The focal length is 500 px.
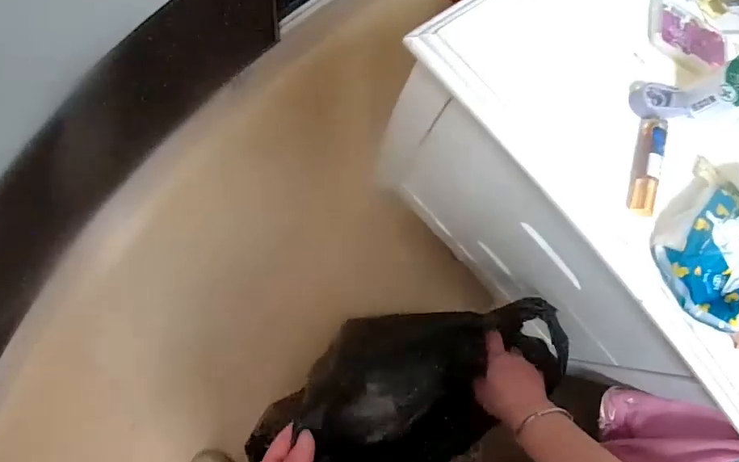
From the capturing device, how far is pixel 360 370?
545 mm

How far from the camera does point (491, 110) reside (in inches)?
14.01

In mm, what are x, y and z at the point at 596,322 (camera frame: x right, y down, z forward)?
(252, 100, 508)

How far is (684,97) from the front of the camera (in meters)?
0.359

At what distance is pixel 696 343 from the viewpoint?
0.336 m

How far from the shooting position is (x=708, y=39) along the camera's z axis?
14.76 inches

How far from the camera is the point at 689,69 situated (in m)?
0.364

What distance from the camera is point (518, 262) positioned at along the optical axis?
22.72 inches

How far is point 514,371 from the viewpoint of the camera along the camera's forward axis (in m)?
0.504

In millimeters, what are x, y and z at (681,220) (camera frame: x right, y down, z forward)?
(236, -15, 330)

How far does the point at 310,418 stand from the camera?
1.233ft
